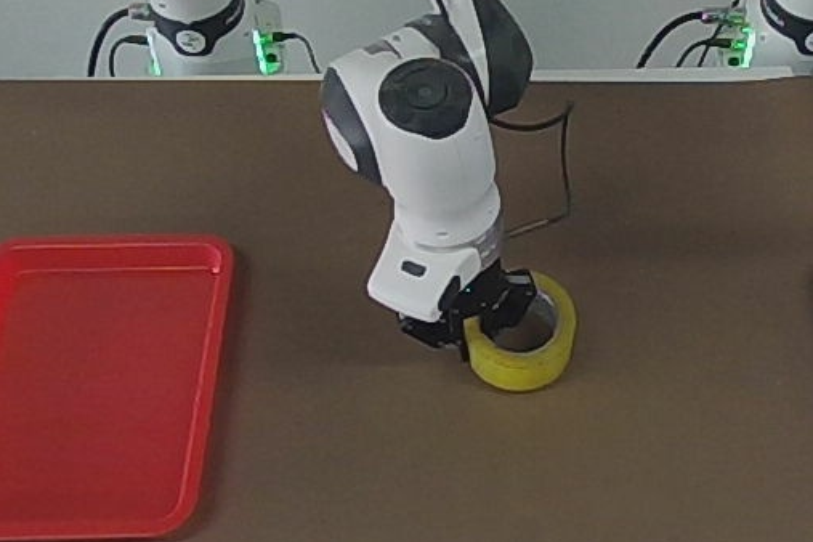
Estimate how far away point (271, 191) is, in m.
1.135
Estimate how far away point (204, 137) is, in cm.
118.2
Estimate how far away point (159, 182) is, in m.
1.139
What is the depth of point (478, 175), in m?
0.740
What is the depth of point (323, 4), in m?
1.921
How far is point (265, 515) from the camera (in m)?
0.907
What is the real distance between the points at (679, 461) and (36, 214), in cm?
75.6
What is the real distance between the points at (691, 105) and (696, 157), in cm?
9.0
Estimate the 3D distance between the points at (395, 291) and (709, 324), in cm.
39.3
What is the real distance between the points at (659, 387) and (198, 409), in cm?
45.6
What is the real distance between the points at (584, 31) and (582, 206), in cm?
96.7
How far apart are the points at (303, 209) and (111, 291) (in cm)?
22.2
